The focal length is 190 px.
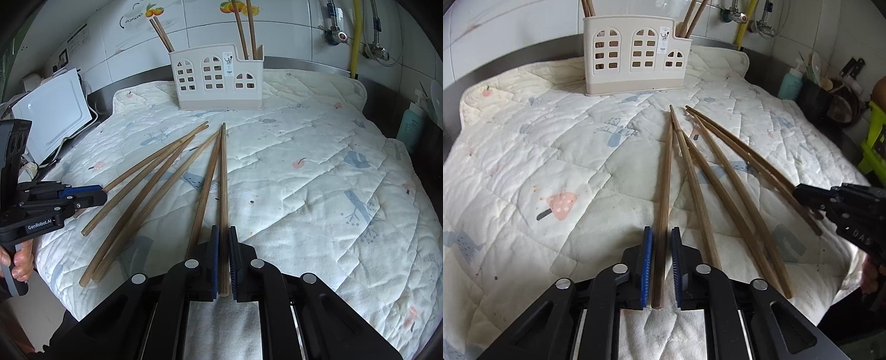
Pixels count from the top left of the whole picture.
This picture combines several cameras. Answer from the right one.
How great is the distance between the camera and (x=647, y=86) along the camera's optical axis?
305mm

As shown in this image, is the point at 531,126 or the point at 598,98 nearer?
the point at 531,126

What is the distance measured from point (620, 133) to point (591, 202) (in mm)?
96

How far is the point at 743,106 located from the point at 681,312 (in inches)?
13.66

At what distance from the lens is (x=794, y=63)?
39.4 centimetres

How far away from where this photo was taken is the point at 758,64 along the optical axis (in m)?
0.501

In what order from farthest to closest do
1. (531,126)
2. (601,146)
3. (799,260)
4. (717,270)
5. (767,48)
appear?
(767,48), (531,126), (601,146), (799,260), (717,270)

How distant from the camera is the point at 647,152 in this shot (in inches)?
7.33

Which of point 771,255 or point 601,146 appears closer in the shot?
point 771,255

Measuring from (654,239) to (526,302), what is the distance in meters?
0.103

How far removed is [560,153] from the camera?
173mm

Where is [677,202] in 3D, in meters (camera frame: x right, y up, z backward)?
(0.010, -0.018, -0.148)

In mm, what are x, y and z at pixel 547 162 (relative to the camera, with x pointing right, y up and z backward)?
(-119, 19, -161)

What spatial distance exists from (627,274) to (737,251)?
88 millimetres

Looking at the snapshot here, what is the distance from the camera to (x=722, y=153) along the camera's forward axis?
193 millimetres

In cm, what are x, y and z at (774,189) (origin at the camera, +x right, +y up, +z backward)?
(11.6, -0.9, -17.2)

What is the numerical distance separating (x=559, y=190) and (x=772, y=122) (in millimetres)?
348

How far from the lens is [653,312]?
90mm

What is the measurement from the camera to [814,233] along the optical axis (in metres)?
0.135

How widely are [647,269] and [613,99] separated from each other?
26.9 centimetres

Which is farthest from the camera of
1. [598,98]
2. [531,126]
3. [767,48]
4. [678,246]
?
[767,48]

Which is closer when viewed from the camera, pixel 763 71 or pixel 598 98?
pixel 598 98

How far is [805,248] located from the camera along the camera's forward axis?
123 millimetres
